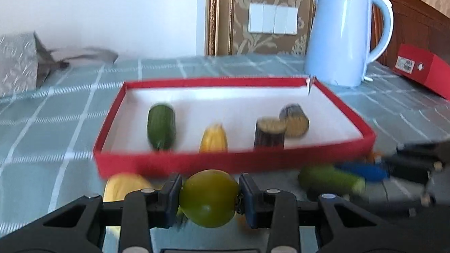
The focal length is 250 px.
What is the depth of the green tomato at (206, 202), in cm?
13.6
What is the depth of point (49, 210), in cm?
18.6
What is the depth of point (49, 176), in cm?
22.6
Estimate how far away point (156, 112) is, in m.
0.291
